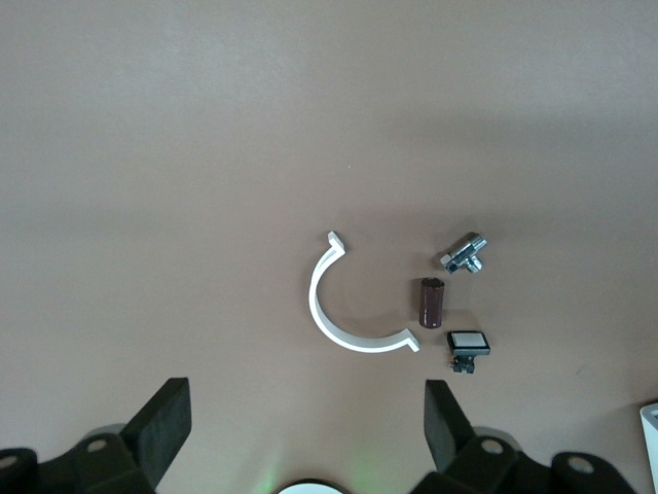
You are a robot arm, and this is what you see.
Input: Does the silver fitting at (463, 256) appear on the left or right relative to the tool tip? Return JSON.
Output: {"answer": "right"}
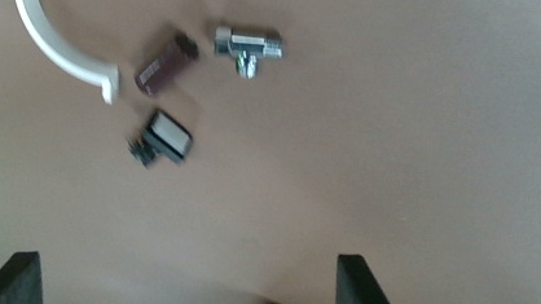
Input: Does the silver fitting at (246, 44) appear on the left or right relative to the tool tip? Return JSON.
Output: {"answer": "right"}
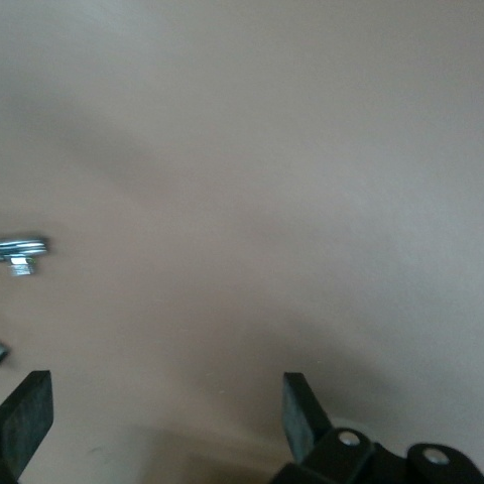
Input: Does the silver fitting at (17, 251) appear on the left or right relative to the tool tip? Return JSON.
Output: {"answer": "left"}
